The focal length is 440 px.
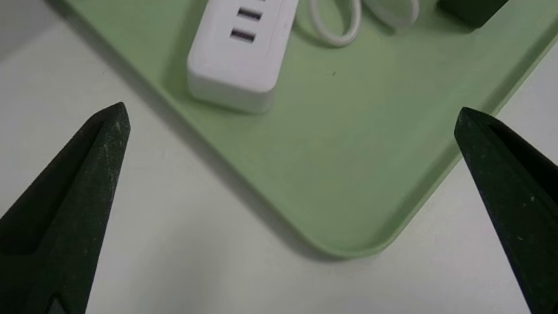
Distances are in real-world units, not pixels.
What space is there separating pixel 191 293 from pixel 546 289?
17.0 cm

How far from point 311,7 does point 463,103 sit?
111 millimetres

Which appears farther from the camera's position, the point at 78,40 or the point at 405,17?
the point at 405,17

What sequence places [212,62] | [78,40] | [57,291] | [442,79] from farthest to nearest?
1. [442,79]
2. [78,40]
3. [212,62]
4. [57,291]

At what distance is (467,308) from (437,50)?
15.5 centimetres

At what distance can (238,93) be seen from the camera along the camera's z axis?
23.3 cm

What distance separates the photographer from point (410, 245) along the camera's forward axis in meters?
0.247

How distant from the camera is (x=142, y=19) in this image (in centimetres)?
26.1

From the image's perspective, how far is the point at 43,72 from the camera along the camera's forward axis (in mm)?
245

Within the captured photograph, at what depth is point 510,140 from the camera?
0.347 ft

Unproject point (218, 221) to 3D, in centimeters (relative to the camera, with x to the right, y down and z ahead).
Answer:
(-3.2, 3.4, 23.5)

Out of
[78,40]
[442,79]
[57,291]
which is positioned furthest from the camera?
[442,79]

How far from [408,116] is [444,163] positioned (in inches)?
1.34

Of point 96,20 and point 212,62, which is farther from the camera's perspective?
point 96,20

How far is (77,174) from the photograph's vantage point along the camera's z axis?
90 millimetres

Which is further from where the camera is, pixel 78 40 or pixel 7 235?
pixel 78 40

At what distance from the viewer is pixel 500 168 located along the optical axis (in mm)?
104

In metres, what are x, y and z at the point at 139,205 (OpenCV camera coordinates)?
(-0.074, 0.026, 0.232)

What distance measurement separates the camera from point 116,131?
0.367 feet

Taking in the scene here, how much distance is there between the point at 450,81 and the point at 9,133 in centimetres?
26.2

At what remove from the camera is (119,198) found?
9.11 inches

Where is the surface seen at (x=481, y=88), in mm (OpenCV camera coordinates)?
(128, -44, 282)

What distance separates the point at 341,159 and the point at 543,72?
15.6cm
